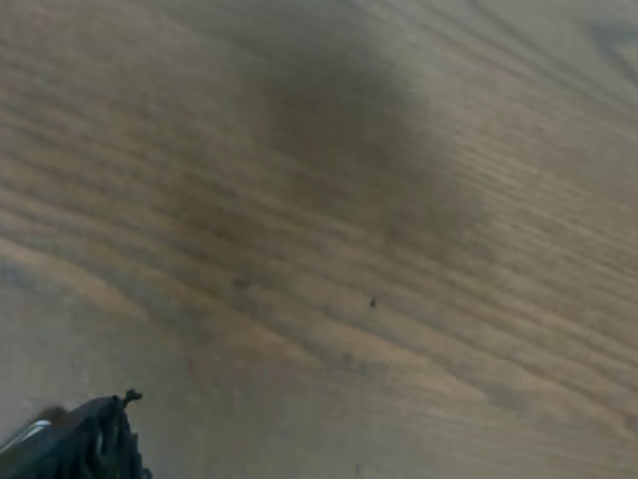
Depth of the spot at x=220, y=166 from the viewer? Approximately 0.334 m.
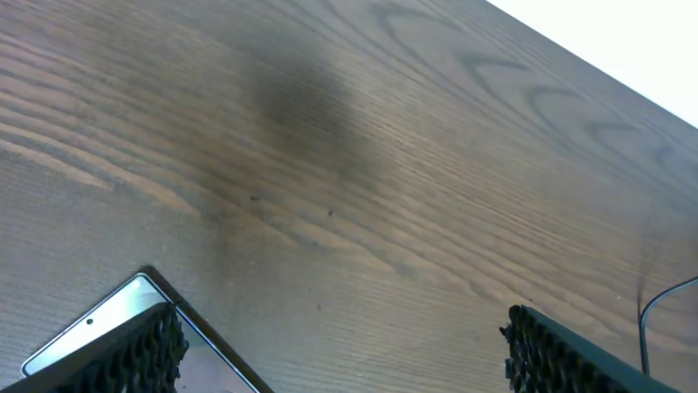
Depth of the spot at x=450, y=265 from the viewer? Approximately 0.334 m.
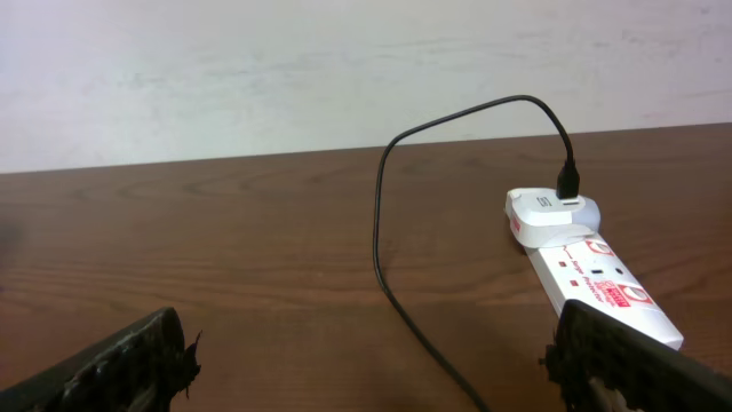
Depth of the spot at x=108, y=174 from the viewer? Approximately 0.654 m.
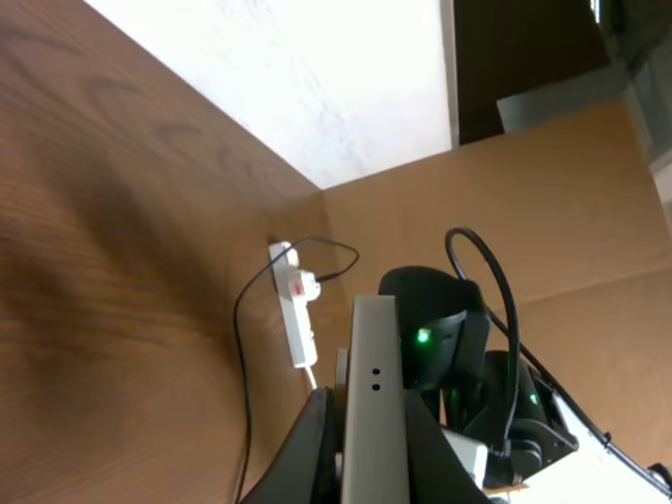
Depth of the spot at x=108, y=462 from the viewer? Approximately 0.359 m.
